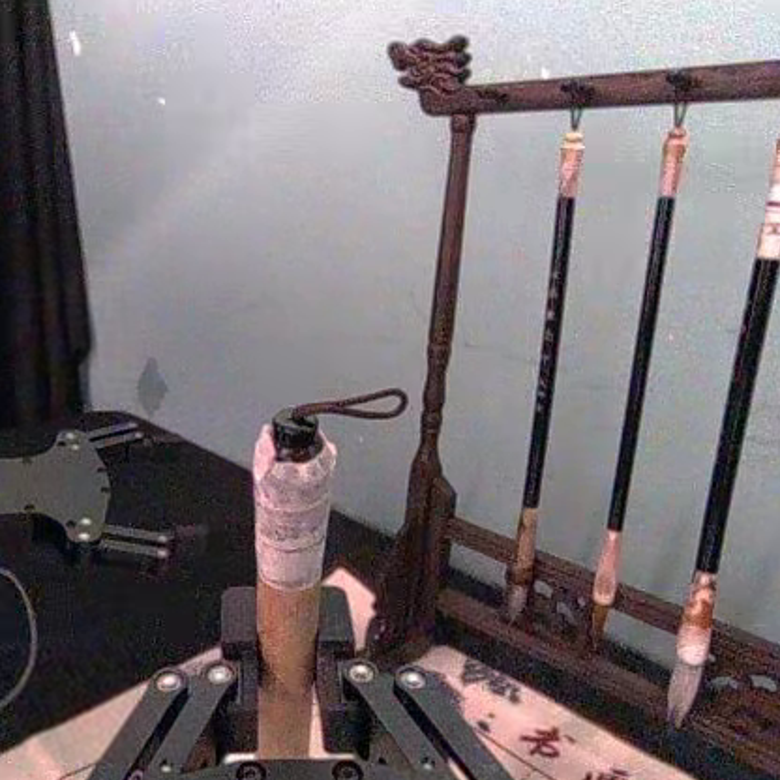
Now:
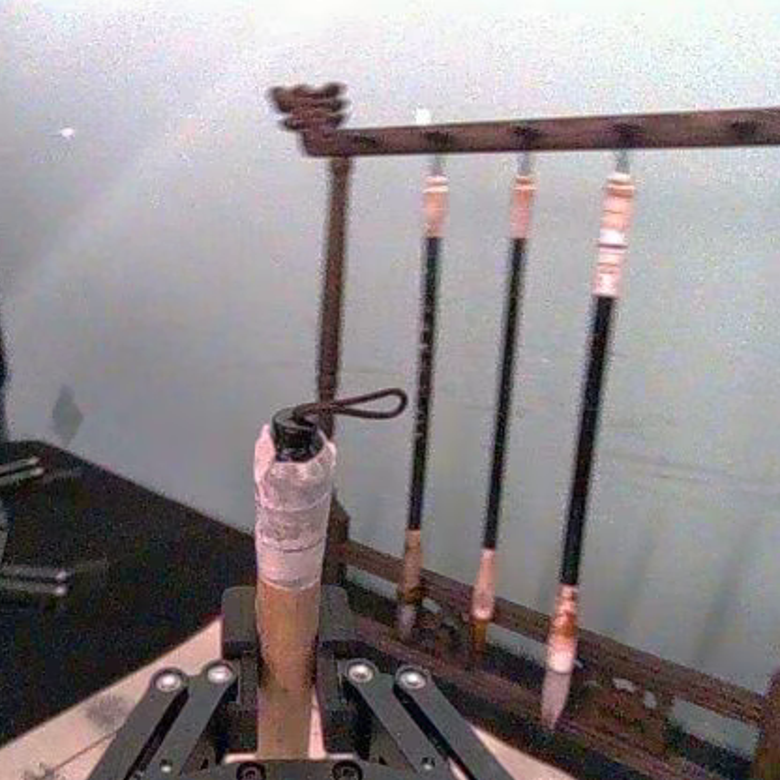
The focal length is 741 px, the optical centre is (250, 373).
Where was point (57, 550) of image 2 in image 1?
[157, 514]
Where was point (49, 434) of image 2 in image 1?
[133, 405]
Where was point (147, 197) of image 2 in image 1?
[245, 165]
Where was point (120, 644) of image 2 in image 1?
[217, 611]
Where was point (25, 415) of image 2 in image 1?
[108, 386]
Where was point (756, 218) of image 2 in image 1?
out of view
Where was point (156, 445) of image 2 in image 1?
[247, 418]
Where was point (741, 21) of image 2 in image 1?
out of view
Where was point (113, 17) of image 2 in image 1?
out of view
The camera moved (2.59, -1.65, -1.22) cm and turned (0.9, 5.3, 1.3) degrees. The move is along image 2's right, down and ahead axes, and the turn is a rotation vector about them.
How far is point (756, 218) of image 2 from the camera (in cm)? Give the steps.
In image 1: out of view, so can't triangulate
Depth ≈ 37.3 cm
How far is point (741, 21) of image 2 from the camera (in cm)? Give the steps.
In image 1: out of view, so can't triangulate
Depth ≈ 36.4 cm
